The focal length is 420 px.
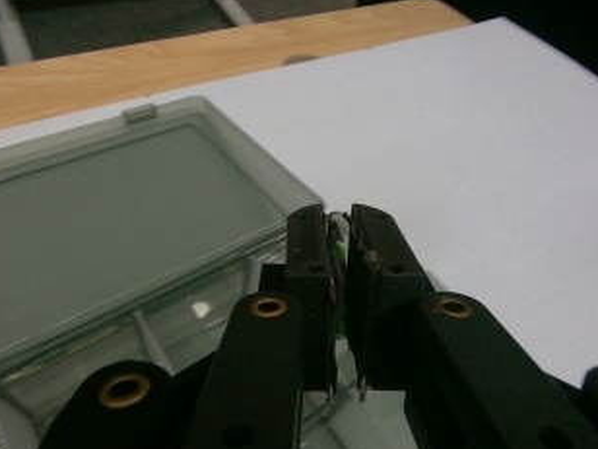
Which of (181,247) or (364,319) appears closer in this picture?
(364,319)

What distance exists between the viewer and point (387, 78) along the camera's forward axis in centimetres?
34.8

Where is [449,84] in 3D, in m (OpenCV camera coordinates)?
(0.128, -0.119, 0.358)

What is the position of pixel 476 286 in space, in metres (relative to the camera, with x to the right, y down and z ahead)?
(0.098, 0.034, 0.232)

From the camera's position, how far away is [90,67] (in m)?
0.324

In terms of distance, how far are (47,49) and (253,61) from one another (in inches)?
48.64

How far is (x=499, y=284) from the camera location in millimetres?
236

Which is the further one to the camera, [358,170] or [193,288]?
[358,170]

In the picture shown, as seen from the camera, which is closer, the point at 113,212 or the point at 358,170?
the point at 113,212

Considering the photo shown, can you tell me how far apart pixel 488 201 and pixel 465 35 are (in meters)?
0.227

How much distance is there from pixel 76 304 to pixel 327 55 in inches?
12.06

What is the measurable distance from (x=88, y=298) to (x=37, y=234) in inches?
1.81

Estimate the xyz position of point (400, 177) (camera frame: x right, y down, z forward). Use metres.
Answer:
(0.066, -0.030, 0.276)

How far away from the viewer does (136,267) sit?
7.85 inches

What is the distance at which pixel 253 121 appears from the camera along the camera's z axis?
0.286 meters

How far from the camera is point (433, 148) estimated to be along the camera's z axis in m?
0.301

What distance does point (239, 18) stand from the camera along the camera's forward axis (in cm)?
150.8

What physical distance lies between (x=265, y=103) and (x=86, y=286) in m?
0.174

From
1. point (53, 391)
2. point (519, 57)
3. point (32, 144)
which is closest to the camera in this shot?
point (53, 391)

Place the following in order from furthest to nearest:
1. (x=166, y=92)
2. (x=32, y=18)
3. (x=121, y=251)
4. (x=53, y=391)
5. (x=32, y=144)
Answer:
(x=32, y=18) > (x=166, y=92) > (x=32, y=144) > (x=121, y=251) > (x=53, y=391)

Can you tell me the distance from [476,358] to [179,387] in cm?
4.4

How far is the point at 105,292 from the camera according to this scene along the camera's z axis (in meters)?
0.188

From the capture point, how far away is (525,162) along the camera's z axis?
309mm
